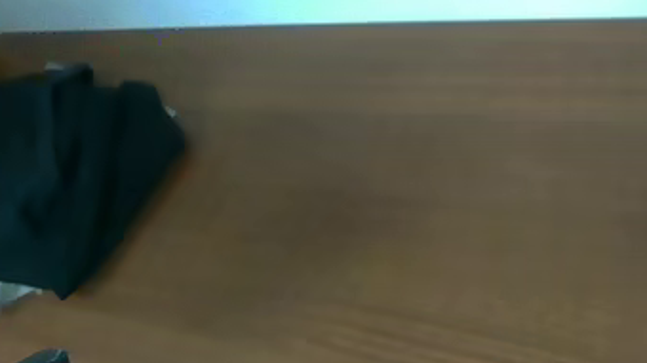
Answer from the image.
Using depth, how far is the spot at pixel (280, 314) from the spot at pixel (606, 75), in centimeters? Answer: 40.5 cm
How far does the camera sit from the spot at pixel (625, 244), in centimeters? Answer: 50.7 cm
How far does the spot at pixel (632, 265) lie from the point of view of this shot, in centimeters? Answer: 49.5 cm
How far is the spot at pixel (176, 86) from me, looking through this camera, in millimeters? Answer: 830 mm
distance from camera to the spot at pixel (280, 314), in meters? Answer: 0.576 m
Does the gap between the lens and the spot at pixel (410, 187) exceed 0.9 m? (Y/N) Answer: N
